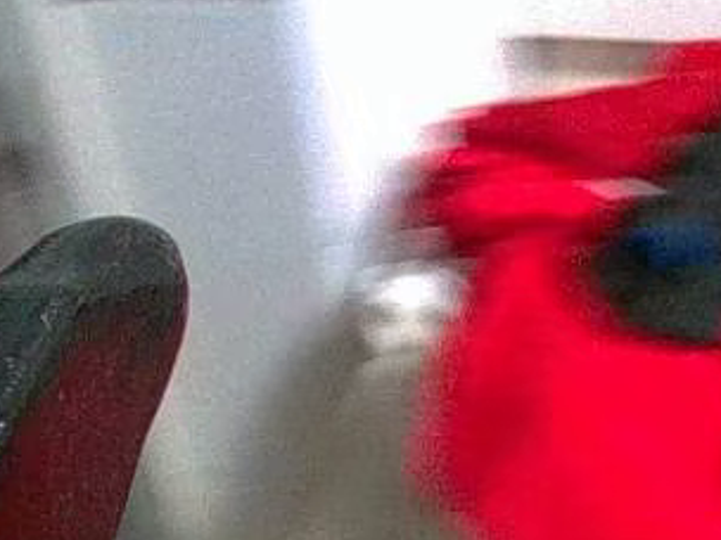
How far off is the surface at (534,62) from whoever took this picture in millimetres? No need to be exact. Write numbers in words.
six hundred four millimetres
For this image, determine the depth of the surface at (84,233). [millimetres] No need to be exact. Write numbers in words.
ninety-three millimetres
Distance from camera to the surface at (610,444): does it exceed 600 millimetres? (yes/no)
no
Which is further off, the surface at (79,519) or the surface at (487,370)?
the surface at (487,370)
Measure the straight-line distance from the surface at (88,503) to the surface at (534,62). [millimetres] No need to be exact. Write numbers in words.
five hundred sixty-one millimetres
